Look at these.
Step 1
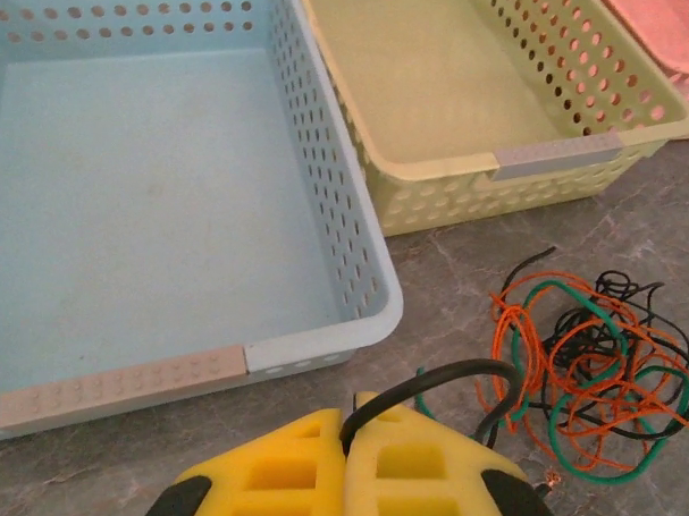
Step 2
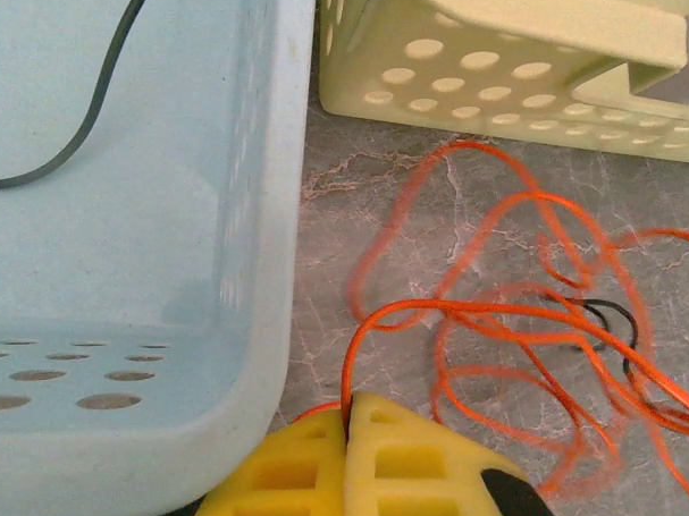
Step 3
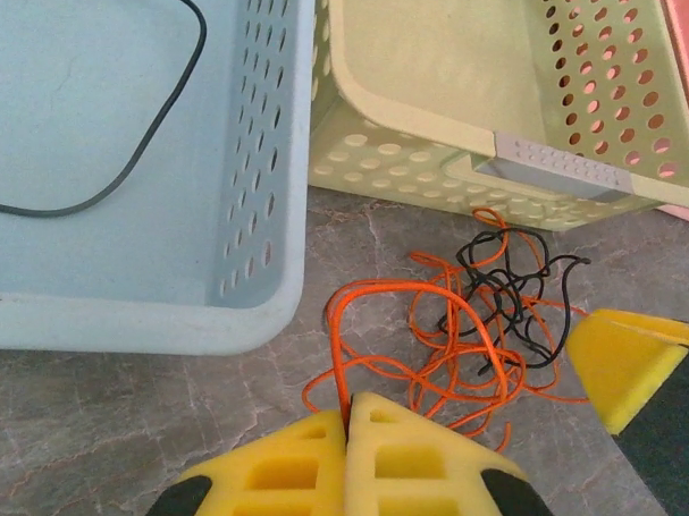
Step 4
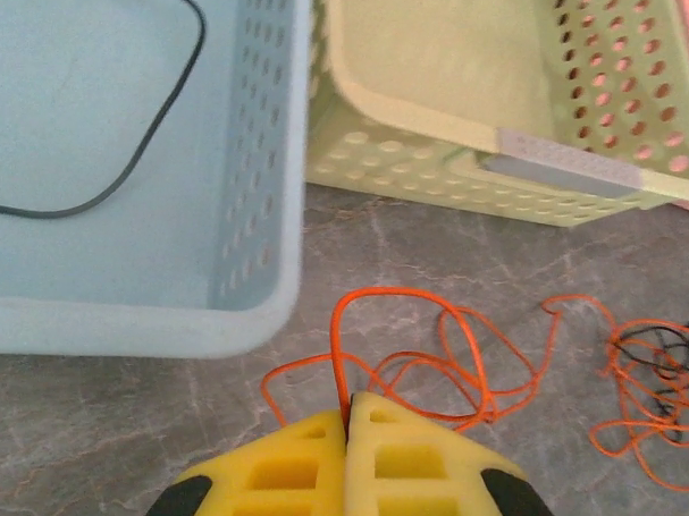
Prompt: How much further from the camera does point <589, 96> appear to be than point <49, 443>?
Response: 133mm

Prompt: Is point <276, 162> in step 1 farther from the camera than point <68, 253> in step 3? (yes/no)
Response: Yes

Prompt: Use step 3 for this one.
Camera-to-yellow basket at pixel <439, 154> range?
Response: 179mm

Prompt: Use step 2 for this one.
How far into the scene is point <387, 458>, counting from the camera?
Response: 71mm

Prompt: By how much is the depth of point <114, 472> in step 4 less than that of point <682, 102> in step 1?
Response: 112mm

